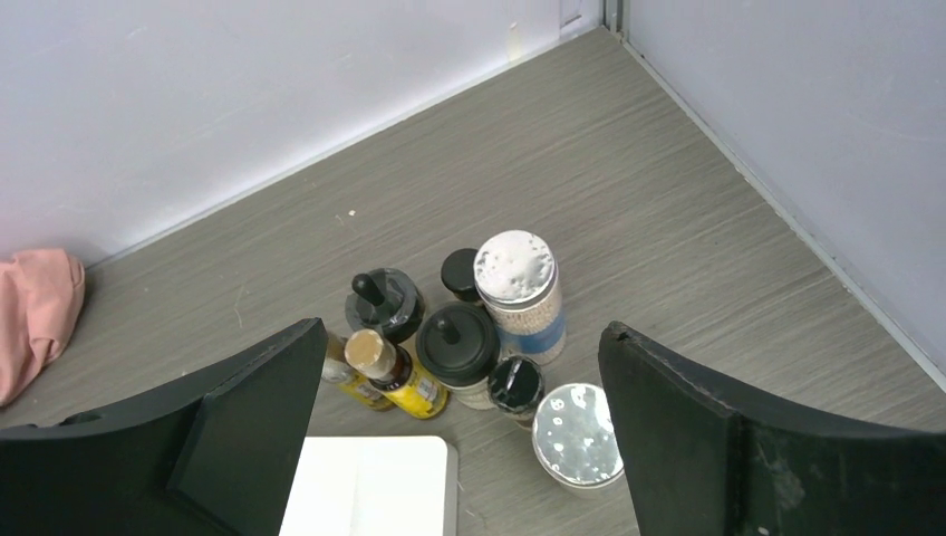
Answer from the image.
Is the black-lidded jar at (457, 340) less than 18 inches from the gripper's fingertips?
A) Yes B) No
A
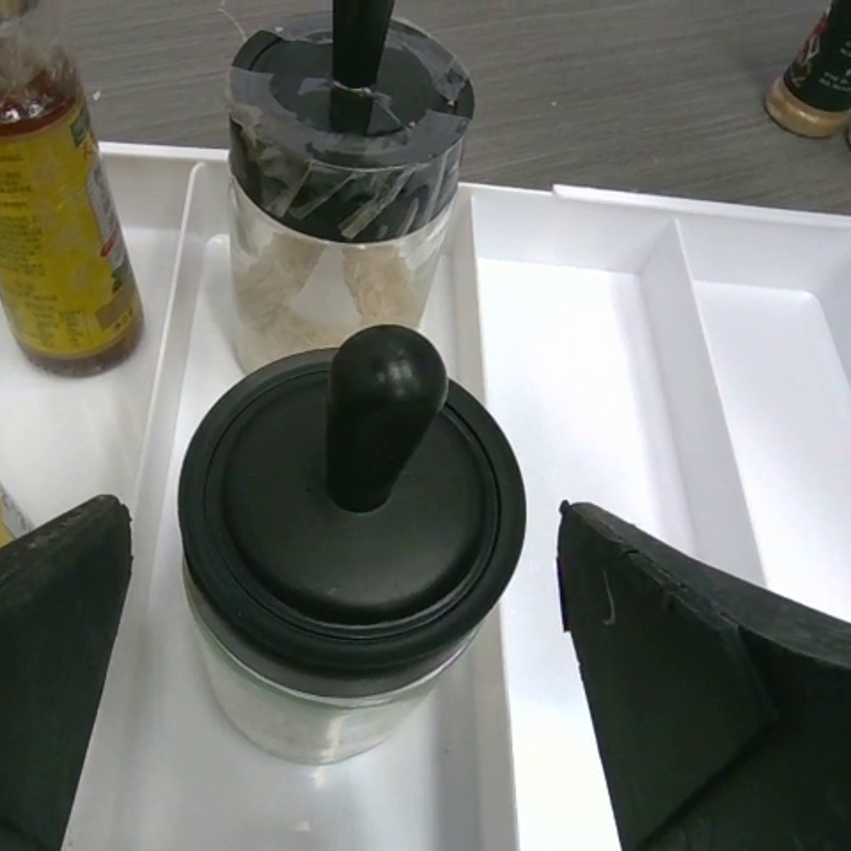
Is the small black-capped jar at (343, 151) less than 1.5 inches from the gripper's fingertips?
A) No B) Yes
A
